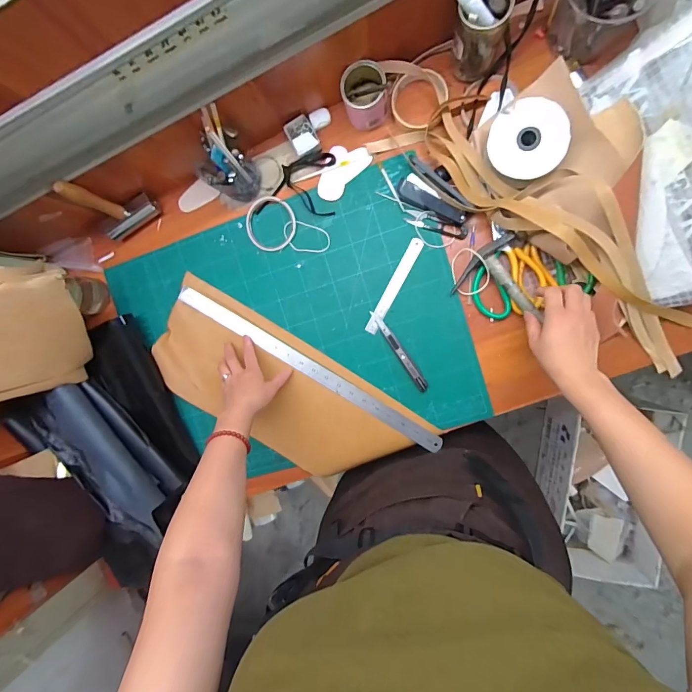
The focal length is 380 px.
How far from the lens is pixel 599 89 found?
19.33 inches

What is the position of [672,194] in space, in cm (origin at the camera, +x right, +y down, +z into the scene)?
(41.6, -19.3, 48.2)

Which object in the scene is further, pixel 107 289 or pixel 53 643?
pixel 53 643

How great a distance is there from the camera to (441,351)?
0.629m

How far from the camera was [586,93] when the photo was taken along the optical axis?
1.652ft

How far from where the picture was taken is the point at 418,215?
0.607m

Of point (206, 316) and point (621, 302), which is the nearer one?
point (621, 302)

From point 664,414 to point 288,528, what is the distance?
1281mm

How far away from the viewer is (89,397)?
2.151 ft

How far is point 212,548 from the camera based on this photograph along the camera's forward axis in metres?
0.371

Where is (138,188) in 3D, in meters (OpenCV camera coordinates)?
(-0.353, -0.269, 0.645)

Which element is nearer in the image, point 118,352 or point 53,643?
point 118,352

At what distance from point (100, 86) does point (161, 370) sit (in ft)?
1.395

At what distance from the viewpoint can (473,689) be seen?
199 mm

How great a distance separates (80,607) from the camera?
1.309 meters

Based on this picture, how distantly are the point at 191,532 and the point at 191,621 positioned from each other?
0.082 meters

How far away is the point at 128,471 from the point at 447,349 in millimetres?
585

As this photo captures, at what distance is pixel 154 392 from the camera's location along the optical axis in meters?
0.686

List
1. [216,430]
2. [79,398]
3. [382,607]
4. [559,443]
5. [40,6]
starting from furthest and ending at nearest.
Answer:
[559,443] → [79,398] → [216,430] → [40,6] → [382,607]

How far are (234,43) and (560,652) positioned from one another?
0.638 meters

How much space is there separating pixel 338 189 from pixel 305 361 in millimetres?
292

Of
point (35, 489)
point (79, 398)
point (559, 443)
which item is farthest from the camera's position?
point (559, 443)

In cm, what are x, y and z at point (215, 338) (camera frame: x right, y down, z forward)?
(-23.2, -1.4, 67.4)
